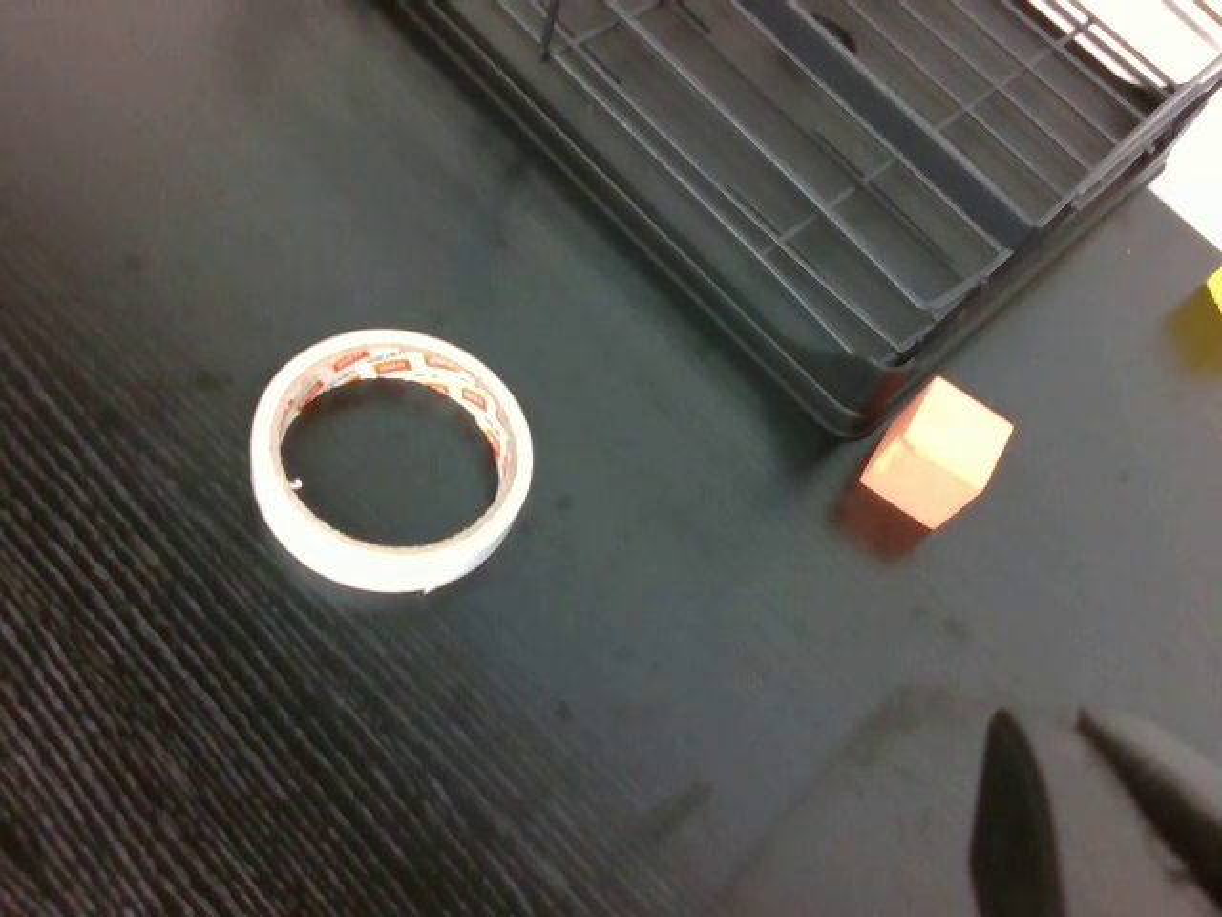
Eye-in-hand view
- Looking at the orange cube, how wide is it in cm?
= 4.1
